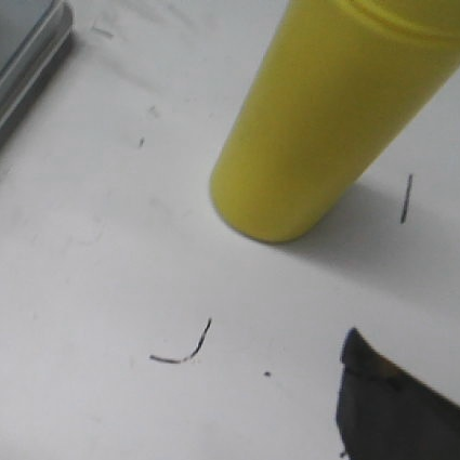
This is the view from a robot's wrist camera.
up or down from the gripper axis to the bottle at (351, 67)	up
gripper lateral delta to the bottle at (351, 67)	right by 5.8 cm
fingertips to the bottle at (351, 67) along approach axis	7.8 cm
